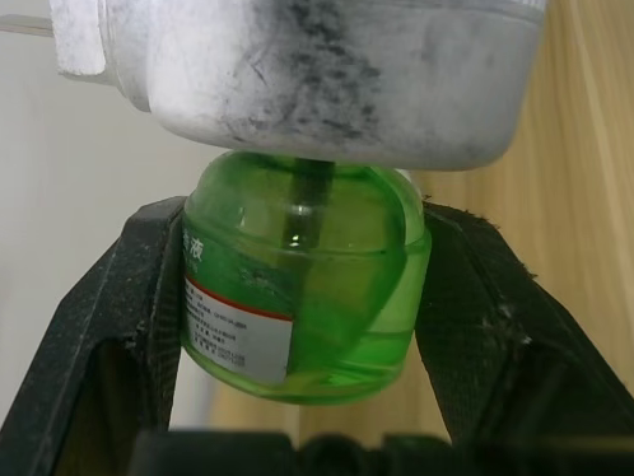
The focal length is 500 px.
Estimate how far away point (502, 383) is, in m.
0.06
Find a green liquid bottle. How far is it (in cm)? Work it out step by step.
Pixel: (297, 290)
Endpoints: (185, 267), (420, 295)
Apparent size = sqrt((420 - 185)^2 + (295 - 267)^2) = 237 px
Actual size: about 3.6 cm
Distance = focal length * actual size / apparent size = 500 * 3.6 / 237 = 7.6 cm
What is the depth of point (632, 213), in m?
0.18
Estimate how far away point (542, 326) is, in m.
0.06
